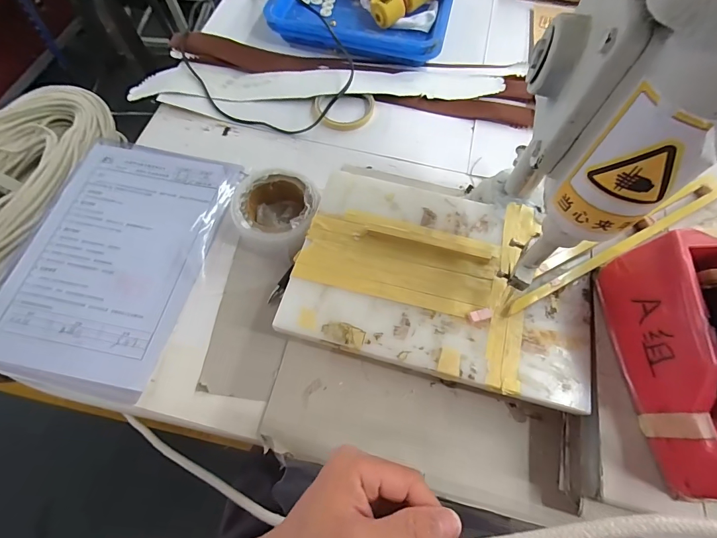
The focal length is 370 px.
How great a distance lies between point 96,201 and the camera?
0.472m

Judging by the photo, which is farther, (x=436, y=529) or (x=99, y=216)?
(x=99, y=216)

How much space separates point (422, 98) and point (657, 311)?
1.342 feet

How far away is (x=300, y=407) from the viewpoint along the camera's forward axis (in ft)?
1.242

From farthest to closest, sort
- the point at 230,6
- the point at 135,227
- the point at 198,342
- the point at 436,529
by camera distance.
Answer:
the point at 230,6 → the point at 135,227 → the point at 198,342 → the point at 436,529

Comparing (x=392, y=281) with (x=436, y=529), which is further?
(x=392, y=281)

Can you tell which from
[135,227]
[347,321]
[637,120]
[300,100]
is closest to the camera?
[637,120]

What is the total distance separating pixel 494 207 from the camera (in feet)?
1.372

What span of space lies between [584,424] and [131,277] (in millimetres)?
502

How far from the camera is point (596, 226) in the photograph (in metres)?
0.229

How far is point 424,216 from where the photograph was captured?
0.411 meters

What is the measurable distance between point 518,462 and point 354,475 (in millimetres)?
218

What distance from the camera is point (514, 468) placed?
0.364m

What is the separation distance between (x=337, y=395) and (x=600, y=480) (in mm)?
242

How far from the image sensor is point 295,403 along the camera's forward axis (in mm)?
380

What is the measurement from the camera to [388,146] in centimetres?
52.5

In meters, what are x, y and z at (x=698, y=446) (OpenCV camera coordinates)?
(0.253, 0.132, 0.276)

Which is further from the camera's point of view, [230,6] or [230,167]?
[230,6]

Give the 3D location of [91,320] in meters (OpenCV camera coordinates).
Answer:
(-0.296, 0.057, 0.412)

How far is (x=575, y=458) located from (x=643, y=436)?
61 mm

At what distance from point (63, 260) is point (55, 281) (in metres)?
0.027

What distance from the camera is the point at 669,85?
156 millimetres

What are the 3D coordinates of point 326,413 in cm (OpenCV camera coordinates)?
(-3.3, 14.8, 38.1)
